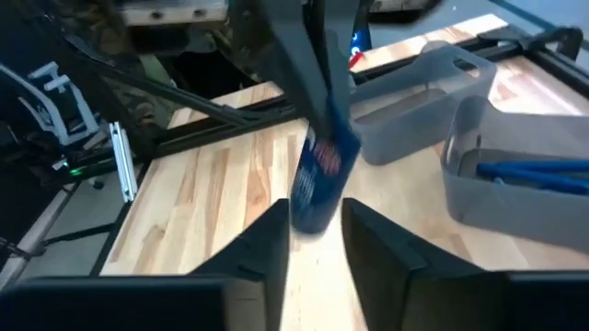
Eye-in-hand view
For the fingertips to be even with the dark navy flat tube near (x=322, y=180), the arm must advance 3.8 centimeters.
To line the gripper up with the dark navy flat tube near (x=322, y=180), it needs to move 0.4 centimeters right.
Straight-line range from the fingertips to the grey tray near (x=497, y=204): 24.9 centimeters.
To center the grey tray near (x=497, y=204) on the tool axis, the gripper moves 18.1 centimeters right and 7.8 centimeters down.
